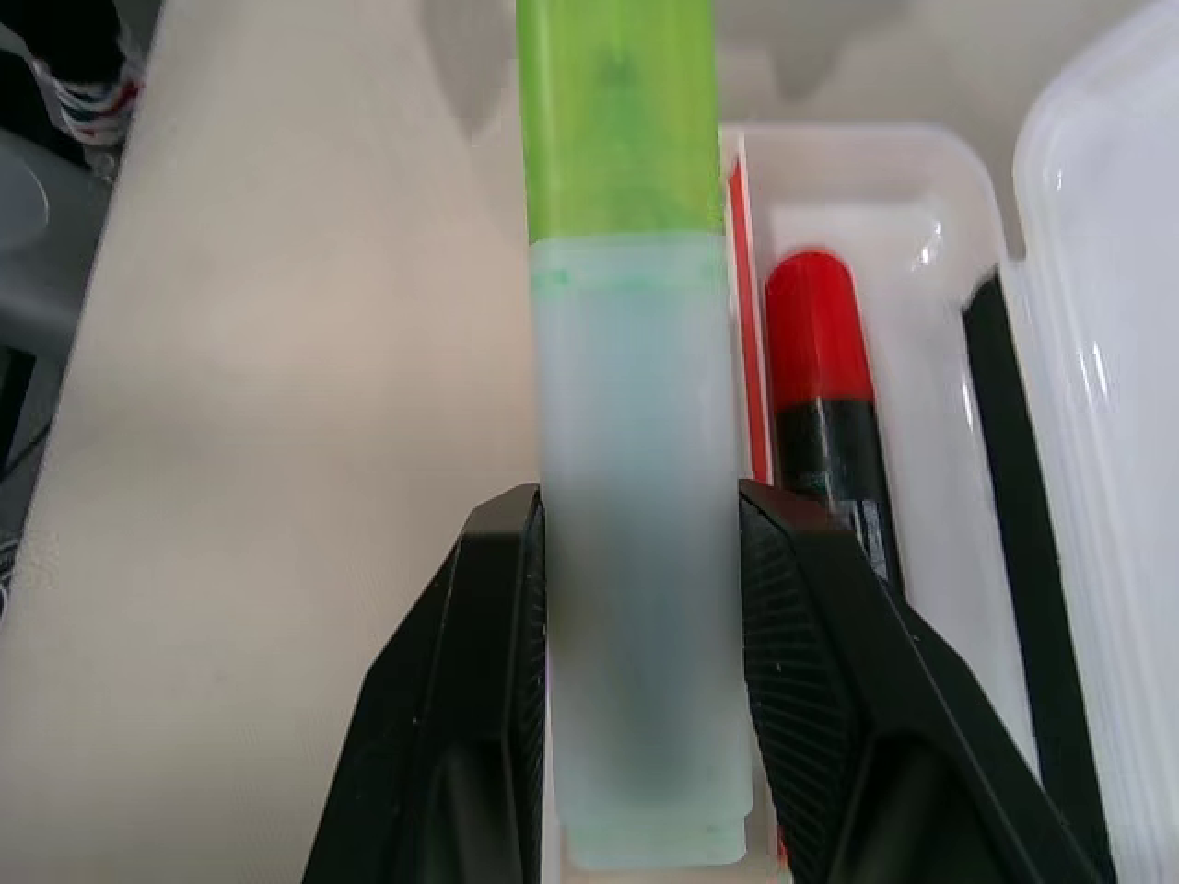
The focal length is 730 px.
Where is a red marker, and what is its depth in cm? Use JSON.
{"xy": [820, 378], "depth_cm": 14.2}
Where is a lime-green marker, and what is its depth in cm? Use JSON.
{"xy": [616, 72], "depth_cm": 8.3}
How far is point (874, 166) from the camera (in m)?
0.166
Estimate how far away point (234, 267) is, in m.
0.170
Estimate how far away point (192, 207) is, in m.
0.175
